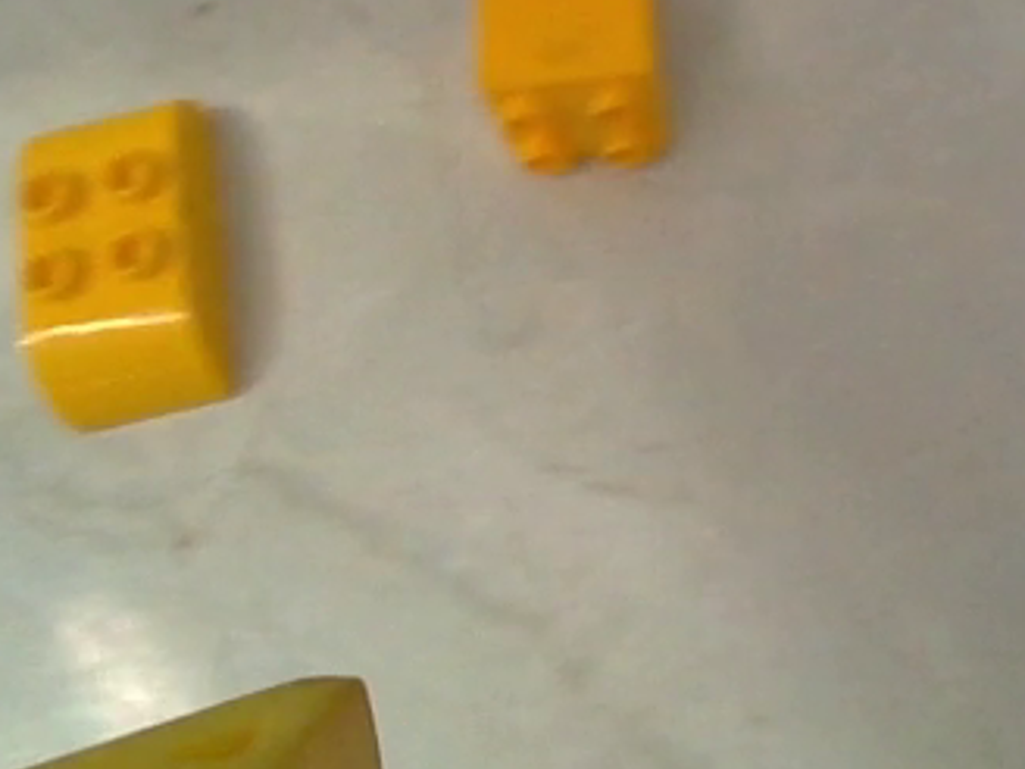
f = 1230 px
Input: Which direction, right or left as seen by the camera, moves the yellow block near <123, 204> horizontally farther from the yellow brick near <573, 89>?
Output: left
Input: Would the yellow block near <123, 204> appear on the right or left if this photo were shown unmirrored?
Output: left
